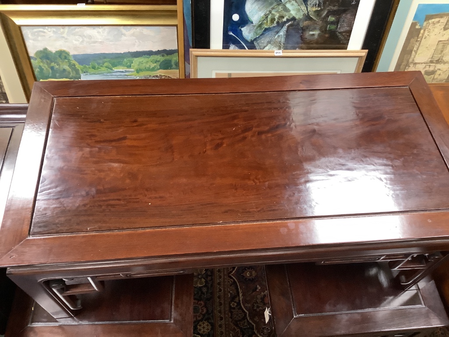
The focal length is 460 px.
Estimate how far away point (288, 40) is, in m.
1.728
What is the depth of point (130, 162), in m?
1.247
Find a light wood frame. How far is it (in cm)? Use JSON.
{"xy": [274, 57], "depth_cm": 174.8}
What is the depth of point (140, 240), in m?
1.133
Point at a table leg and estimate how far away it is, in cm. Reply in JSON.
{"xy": [43, 295], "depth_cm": 119.8}
